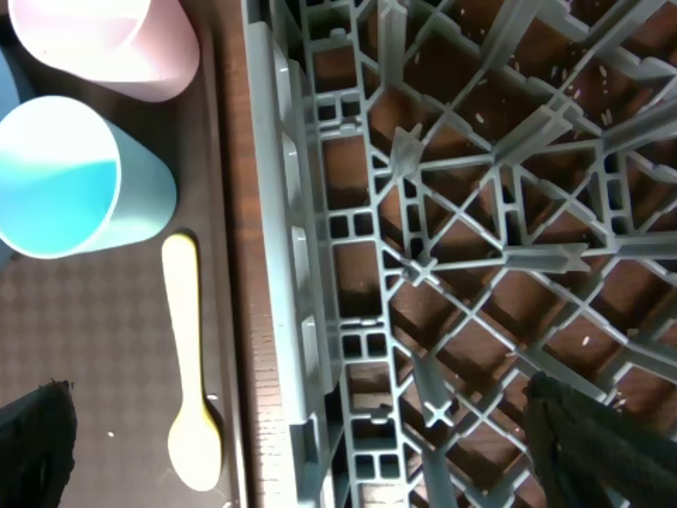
Operator: Because of the pink cup, which side of the frame is the risky lane, left or right?
[A] left
[B] right
Robot: [A] left
Operator: When the pink cup is dragged toward the photo's centre, which side of it trails, left or right?
[A] right
[B] left
Robot: [B] left
